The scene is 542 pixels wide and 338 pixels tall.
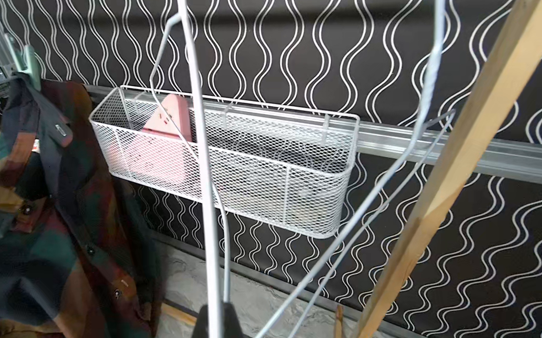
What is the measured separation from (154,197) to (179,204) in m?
0.075

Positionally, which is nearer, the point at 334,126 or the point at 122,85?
the point at 334,126

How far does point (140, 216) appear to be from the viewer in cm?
54.4

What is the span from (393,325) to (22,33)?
3.180ft

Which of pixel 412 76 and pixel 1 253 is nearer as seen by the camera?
pixel 1 253

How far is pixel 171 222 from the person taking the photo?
68.7 centimetres

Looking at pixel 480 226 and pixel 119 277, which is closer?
pixel 119 277

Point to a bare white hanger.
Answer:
[204,141]

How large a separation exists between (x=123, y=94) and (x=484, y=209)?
0.597 metres

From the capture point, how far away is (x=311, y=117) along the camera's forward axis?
1.352 feet

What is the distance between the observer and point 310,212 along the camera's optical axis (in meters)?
0.345

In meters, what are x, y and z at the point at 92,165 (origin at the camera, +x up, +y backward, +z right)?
(0.006, -0.406, -0.303)

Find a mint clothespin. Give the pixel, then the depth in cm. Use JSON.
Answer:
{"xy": [27, 61], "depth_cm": 31.0}

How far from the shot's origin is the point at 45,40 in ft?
1.575

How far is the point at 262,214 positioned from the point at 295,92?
0.630 feet

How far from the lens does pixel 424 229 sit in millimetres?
233

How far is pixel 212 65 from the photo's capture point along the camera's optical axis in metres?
0.438

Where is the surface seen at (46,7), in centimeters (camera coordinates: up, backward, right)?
(29.0, -44.0, -42.8)

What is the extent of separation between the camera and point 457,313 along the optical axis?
0.548 metres
